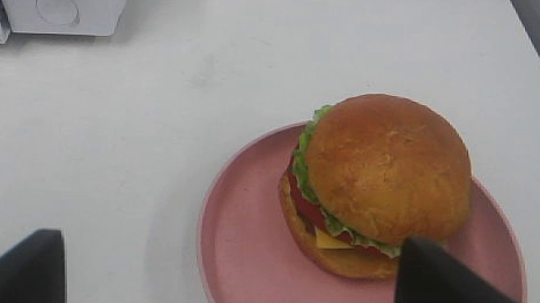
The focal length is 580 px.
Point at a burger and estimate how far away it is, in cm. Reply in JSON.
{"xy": [377, 176], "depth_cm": 31.5}
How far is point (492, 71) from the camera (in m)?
0.508
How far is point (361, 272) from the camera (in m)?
0.346
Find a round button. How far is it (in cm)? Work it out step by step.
Position in the image: (56, 8)
Opposite edges: (37, 8), (76, 8)
Size in pixels = 76 - 37 = 39 px
True size ~ 3.4 cm
Distance = focal length * true size / size in pixels = 580 * 3.4 / 39 = 50.6 cm
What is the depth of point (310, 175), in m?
0.342
